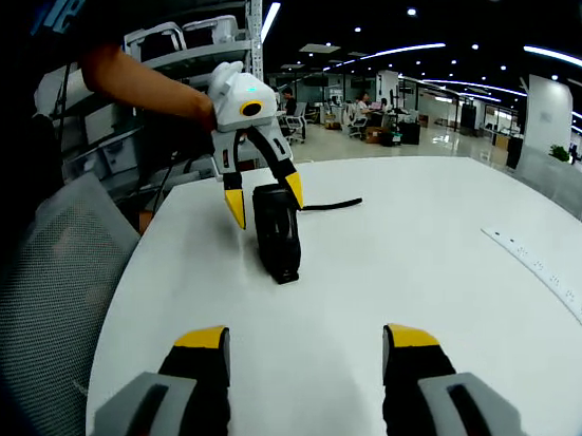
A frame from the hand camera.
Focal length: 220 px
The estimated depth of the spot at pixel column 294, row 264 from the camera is 24.0cm.
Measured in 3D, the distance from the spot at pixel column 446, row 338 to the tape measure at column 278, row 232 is 20.3cm.
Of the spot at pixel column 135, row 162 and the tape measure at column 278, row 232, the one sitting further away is the spot at pixel column 135, row 162.
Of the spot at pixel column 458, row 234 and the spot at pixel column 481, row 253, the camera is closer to the spot at pixel column 481, row 253.
